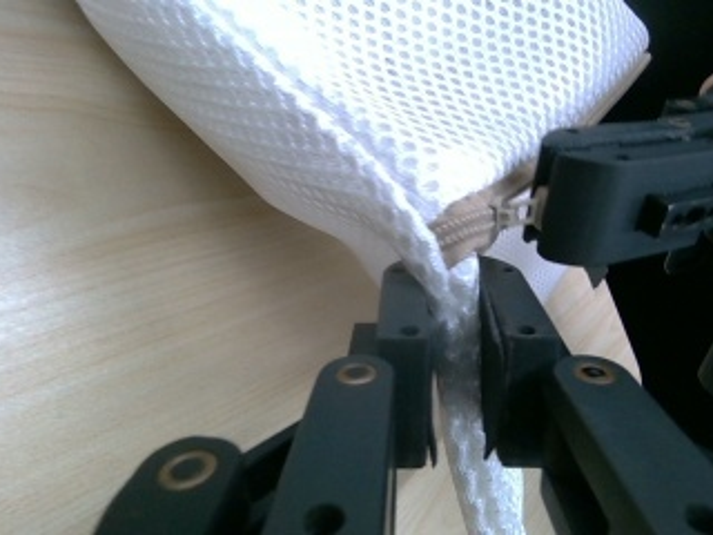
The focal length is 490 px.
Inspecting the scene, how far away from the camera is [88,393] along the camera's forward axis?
0.137 metres

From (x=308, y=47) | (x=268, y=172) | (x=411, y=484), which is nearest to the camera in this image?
(x=308, y=47)

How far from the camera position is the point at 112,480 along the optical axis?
13.5cm

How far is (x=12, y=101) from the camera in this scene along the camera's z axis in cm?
14.3

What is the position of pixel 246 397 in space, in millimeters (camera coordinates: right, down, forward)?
(-36, 44, 166)

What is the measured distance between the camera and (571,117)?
13.3cm

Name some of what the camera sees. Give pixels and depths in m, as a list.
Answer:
- beige zip slider (506, 210): 0.091 m

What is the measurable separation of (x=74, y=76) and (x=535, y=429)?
16.4 cm

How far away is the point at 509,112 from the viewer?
0.422 feet

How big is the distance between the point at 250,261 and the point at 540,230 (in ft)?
0.365

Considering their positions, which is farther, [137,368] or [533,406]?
[137,368]

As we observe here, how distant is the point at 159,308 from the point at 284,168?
0.067m

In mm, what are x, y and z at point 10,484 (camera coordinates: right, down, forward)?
(-81, 51, 122)

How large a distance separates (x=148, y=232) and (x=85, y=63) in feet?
0.185

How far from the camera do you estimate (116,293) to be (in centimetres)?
14.8

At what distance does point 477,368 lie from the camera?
0.093 m

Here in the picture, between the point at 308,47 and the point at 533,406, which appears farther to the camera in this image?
the point at 308,47

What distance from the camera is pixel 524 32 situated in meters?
0.132
